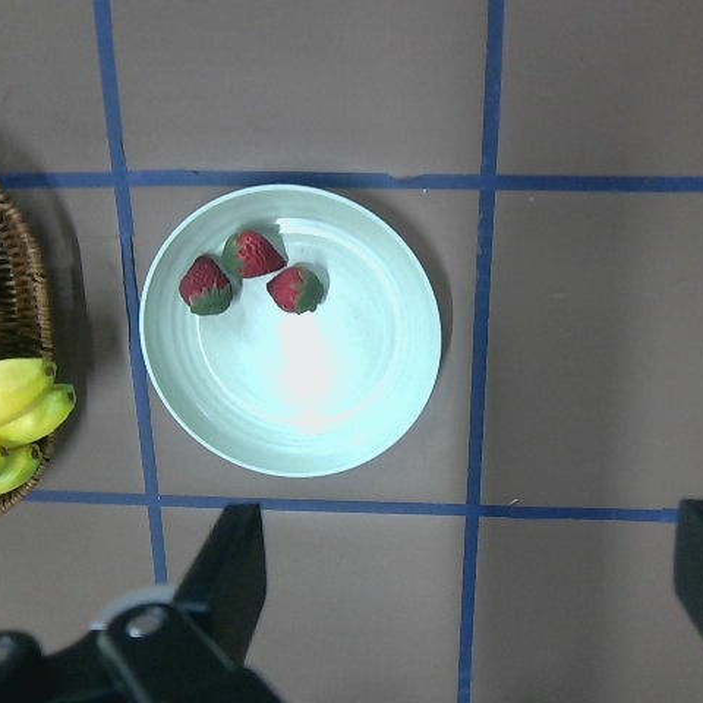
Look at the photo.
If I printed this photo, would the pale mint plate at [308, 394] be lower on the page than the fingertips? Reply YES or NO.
NO.
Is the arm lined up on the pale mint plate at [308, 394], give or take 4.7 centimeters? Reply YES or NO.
NO.
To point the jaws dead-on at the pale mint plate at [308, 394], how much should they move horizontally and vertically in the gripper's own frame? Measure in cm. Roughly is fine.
Left by 9 centimeters, then down by 6 centimeters.
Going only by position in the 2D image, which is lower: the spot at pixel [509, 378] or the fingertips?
The fingertips.
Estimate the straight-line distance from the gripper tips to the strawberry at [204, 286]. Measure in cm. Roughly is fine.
Approximately 32 centimeters.
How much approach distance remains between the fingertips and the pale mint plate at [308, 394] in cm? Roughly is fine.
Approximately 31 centimeters.
